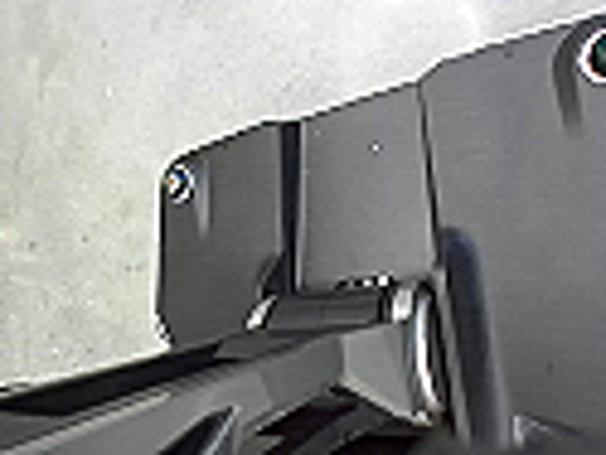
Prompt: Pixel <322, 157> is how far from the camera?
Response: That's 23.0 inches.

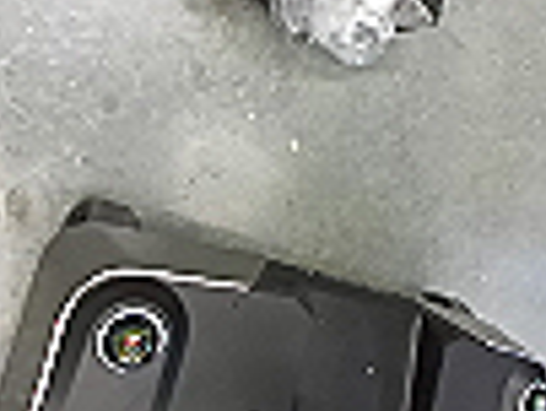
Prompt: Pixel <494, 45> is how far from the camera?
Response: That's 35.8 inches.

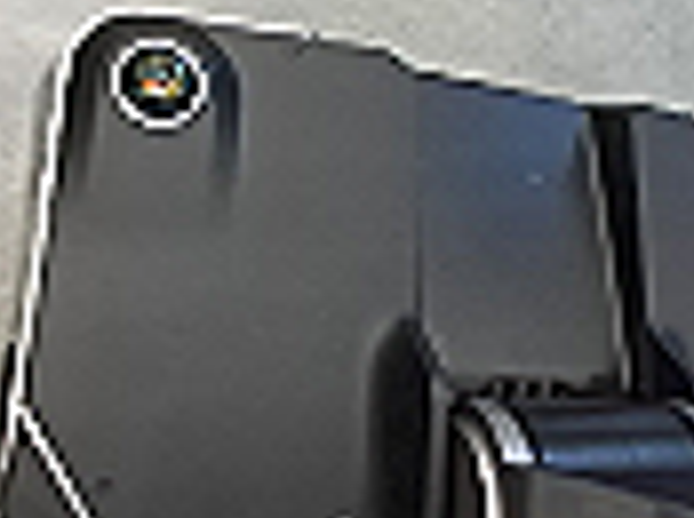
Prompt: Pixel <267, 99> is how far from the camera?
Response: That's 18.8 inches.

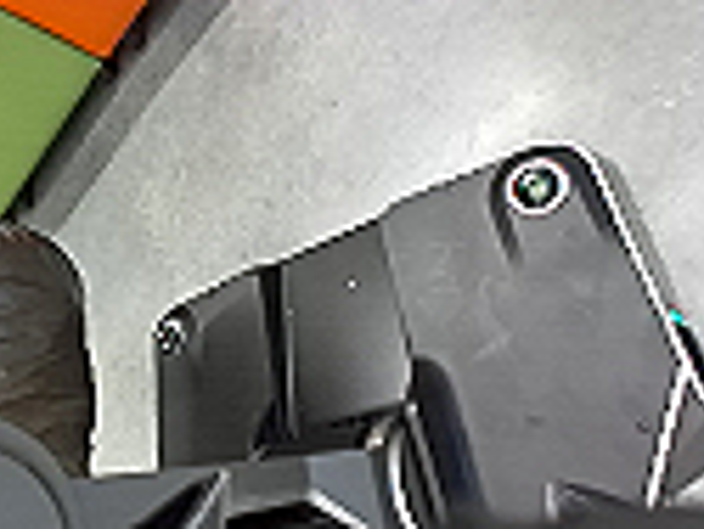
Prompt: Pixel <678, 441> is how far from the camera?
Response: That's 16.6 inches.

